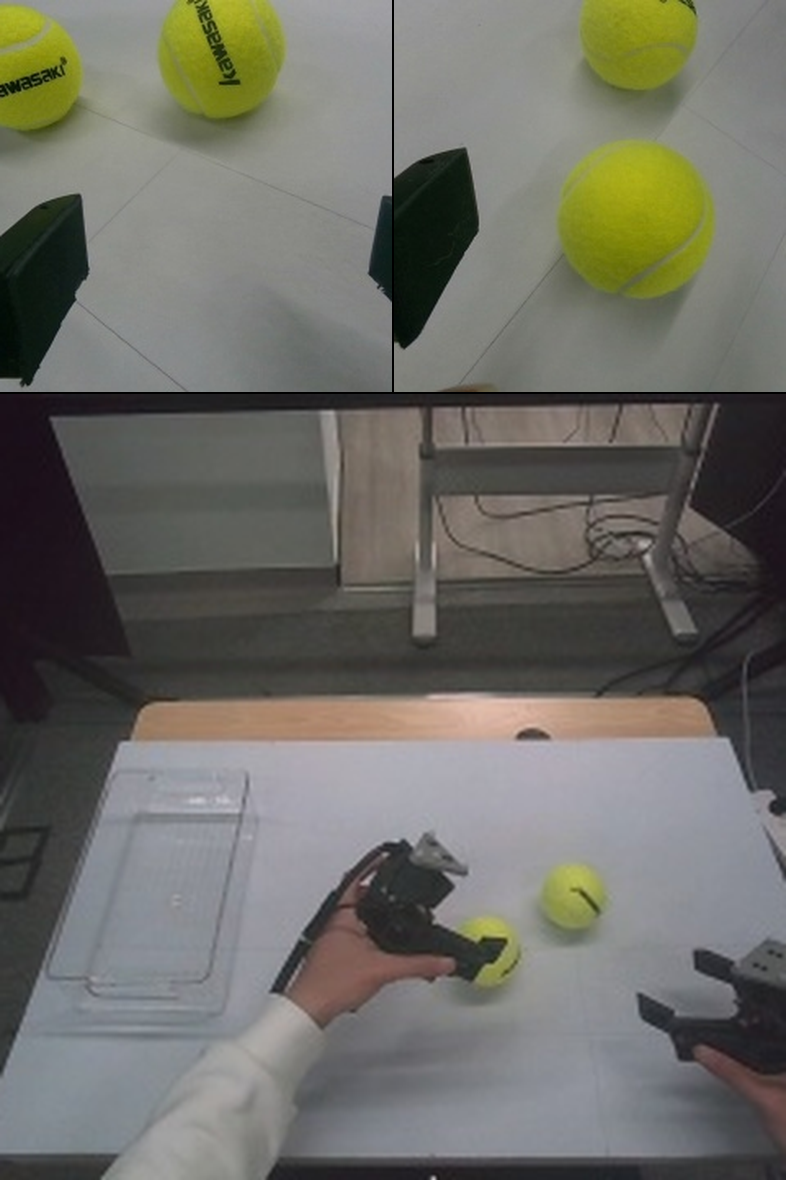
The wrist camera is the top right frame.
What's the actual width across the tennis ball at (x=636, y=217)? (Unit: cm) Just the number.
6.1
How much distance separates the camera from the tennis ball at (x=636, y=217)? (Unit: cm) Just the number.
12.4
